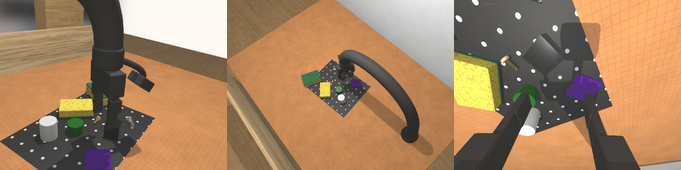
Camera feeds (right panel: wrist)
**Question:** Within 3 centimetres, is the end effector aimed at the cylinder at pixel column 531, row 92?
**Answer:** no

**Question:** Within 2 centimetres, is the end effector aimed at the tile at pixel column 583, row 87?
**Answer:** no

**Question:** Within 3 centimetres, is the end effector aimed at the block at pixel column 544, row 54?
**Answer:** no

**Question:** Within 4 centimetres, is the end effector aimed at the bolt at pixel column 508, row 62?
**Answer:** no

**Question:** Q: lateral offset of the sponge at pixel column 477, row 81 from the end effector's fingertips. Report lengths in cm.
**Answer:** My estimate is 13 centimetres left.

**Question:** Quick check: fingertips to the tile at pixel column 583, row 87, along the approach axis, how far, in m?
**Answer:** Approx. 0.07 metres.

